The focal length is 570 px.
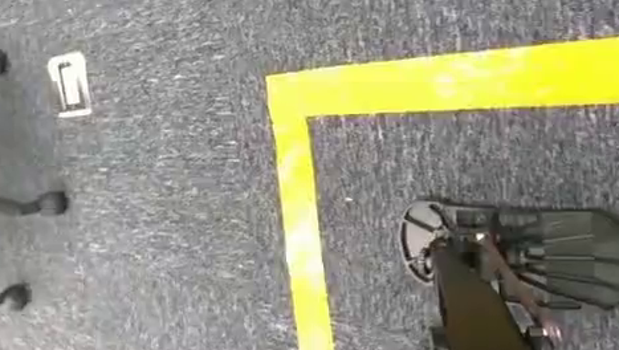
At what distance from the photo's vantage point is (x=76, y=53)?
90.9 centimetres

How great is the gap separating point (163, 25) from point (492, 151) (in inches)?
18.76

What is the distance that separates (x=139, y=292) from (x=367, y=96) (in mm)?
576

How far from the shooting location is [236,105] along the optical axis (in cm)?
74.6

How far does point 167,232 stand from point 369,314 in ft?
1.164

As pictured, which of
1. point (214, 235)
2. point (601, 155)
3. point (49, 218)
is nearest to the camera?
point (601, 155)

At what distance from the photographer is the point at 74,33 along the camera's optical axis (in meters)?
0.896

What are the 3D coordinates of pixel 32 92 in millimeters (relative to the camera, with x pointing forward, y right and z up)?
(1004, -517, 153)

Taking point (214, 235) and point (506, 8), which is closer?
point (506, 8)

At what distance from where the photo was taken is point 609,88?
1.680 ft

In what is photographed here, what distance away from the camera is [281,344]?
815 mm

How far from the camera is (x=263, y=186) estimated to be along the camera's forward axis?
29.82 inches

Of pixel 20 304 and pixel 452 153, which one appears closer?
pixel 452 153

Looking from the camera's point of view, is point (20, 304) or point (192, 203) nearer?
point (192, 203)

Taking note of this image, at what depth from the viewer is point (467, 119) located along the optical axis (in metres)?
0.584

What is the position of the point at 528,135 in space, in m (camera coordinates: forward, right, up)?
(0.557, 0.205, 0.038)

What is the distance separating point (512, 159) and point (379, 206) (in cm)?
15.7

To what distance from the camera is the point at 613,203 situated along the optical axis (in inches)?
21.02

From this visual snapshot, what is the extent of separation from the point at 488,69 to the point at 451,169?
0.109 metres

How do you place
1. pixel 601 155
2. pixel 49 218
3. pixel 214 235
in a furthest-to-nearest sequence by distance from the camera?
pixel 49 218, pixel 214 235, pixel 601 155

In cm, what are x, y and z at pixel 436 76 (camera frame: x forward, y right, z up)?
(59.0, 12.9, 10.2)

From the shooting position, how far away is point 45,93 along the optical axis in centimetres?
98.0

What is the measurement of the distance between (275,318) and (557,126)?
0.456 metres
